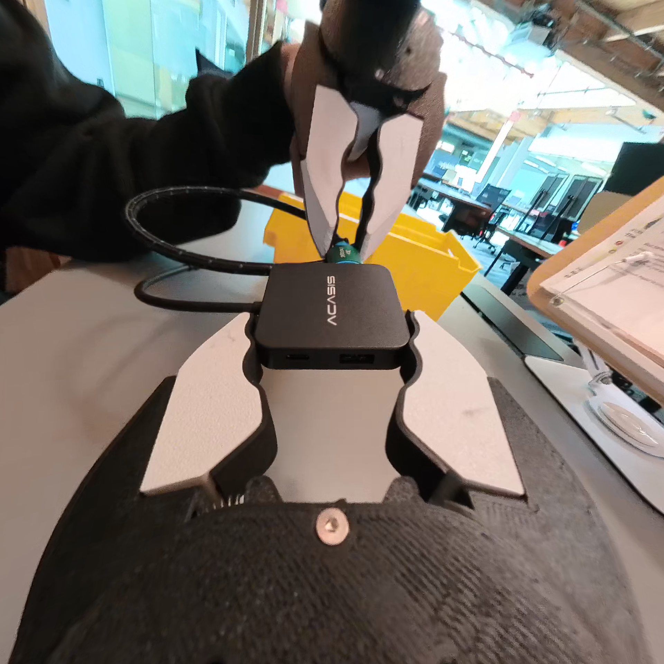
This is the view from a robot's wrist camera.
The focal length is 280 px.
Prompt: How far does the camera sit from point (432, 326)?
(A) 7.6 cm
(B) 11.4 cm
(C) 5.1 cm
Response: (B) 11.4 cm

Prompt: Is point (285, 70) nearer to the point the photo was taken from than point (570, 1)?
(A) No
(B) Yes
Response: (B) Yes

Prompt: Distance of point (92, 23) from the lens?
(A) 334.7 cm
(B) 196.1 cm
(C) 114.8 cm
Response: (A) 334.7 cm

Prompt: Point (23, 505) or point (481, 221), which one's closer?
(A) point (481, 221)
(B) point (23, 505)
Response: (B) point (23, 505)

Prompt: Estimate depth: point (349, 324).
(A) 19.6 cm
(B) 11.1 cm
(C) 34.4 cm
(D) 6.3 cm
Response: (B) 11.1 cm

